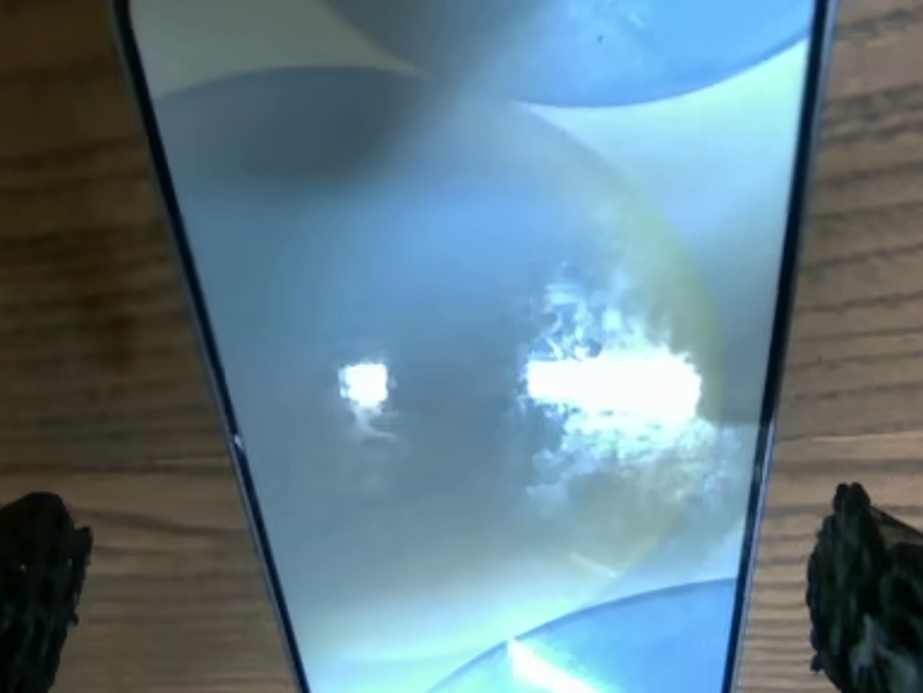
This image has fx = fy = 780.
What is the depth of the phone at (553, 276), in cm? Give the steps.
Physical size: about 7.4 cm
Edges: (185, 276), (794, 276)
Apparent size = 794 - 185 = 609 px
Depth = focal length * physical size / apparent size = 780 * 7.4 / 609 = 9.5 cm
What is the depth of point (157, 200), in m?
0.098
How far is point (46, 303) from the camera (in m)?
0.105
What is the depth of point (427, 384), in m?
0.102
